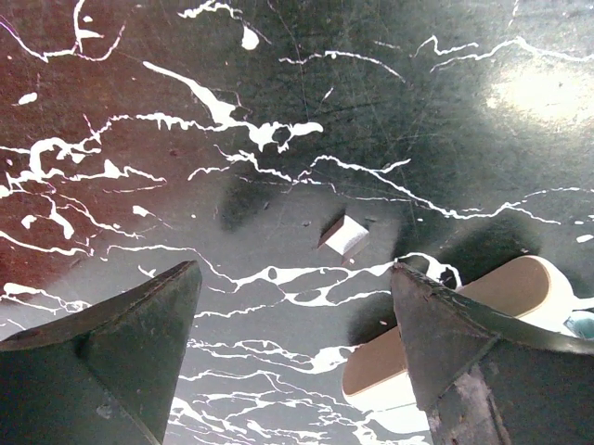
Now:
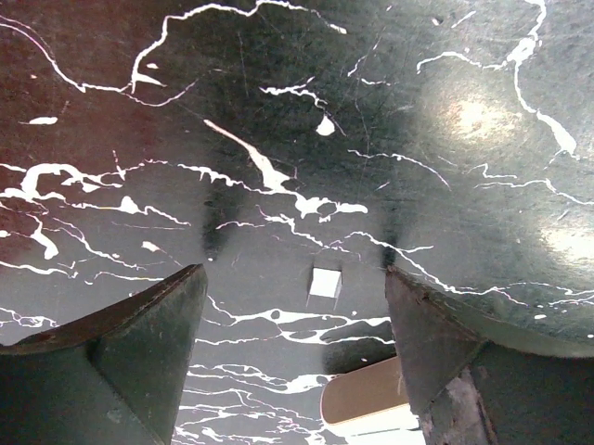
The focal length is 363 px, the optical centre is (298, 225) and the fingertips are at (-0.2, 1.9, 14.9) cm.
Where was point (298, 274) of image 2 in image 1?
[278, 220]
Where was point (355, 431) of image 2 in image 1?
[382, 406]
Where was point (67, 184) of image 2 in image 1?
[61, 158]
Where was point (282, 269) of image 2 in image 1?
[261, 216]
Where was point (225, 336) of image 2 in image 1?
[233, 306]
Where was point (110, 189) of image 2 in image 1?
[93, 156]
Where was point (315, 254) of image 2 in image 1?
[287, 192]
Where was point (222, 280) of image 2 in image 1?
[211, 238]
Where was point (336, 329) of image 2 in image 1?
[339, 285]
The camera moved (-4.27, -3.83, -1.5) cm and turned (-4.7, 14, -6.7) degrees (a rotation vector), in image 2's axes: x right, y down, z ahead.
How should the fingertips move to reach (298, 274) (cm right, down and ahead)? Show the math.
Same point in image 1: (278, 220)
Lens distortion: small
With the camera's turn undone = (278, 220) rotated by (4.7, -14, 6.7) degrees = (188, 181)
Shift in x = 188 - 298 = -110 px
Pixels from centre = 188 - 298 = -110 px
Depth = (focal length * move right - pixels from centre * move ahead) / shift = (363 * (-4.27) - (-110) * (-1.5)) / (-110) = (-1550.01 - 165) / (-110) = -1715.01 / (-110) = 15.6 cm
Right of the camera = (x - centre x) * depth / focal length = (298 - 298) * 15.6 / 363 = 0.0 cm
Down from the camera = (y - centre y) * depth / focal length = (274 - 225) * 15.6 / 363 = 2.1 cm
Offset = (right, down, depth) - fingertips = (0.0, 2.1, 15.6) - (-0.2, 1.9, 14.9) = (0.2, 0.2, 0.7) cm
Would the fingertips close on that exact spot? yes
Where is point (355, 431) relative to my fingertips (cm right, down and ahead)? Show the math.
Same point in image 1: (382, 406)
Lens distortion: small
With the camera's turn undone = (382, 406) rotated by (4.7, -14, 6.7) degrees = (272, 370)
Shift in x = 272 - 355 = -83 px
Pixels from centre = 272 - 298 = -26 px
Depth = (focal length * move right - pixels from centre * move ahead) / shift = (363 * (-4.27) - (-26) * (-1.5)) / (-83) = (-1550.01 - 39) / (-83) = -1589.01 / (-83) = 19.1 cm
Right of the camera = (x - centre x) * depth / focal length = (355 - 298) * 19.1 / 363 = 3.0 cm
Down from the camera = (y - centre y) * depth / focal length = (431 - 225) * 19.1 / 363 = 10.8 cm
Offset = (right, down, depth) - fingertips = (3.0, 10.8, 19.1) - (-0.2, 1.9, 14.9) = (3.2, 8.9, 4.2) cm
Would the fingertips close on that exact spot? no
